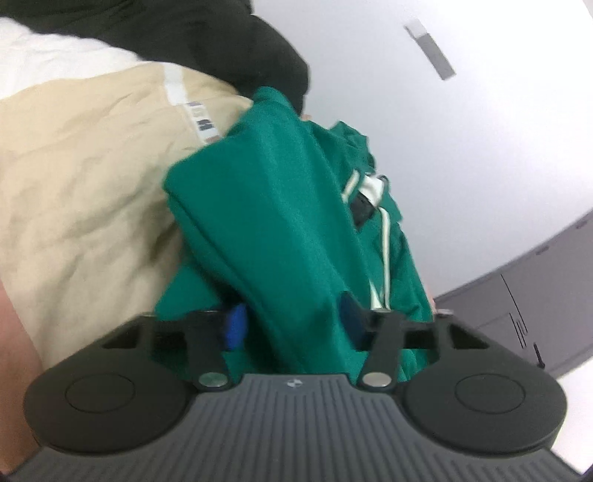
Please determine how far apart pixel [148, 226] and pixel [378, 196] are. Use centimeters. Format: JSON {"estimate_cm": 41.6}
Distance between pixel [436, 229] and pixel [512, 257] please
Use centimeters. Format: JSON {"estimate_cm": 67.0}
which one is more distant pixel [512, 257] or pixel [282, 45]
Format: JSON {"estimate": "pixel [512, 257]"}
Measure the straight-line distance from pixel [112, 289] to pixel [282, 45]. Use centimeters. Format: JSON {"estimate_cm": 39.2}
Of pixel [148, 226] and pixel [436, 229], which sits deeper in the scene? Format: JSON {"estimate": "pixel [436, 229]"}
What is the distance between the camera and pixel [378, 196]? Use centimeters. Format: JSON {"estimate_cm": 49.1}
